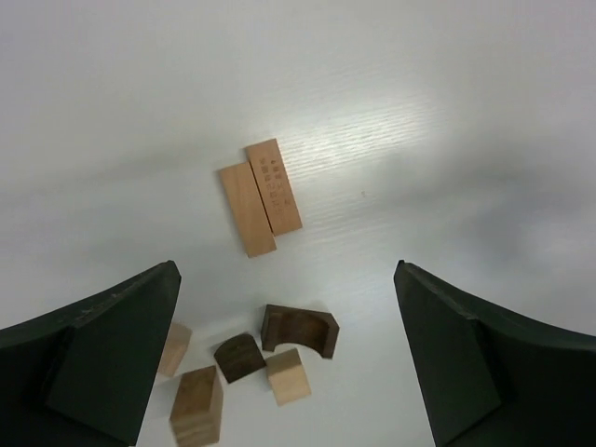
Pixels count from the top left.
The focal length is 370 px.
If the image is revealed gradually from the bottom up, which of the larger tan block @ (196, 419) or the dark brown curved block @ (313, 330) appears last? the dark brown curved block
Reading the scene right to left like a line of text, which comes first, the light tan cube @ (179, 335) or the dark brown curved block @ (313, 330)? the dark brown curved block
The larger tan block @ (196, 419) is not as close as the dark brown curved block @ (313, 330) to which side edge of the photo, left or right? right
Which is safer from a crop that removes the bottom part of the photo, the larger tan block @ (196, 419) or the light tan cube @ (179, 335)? the light tan cube
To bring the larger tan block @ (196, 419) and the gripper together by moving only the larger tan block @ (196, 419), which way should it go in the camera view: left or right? right
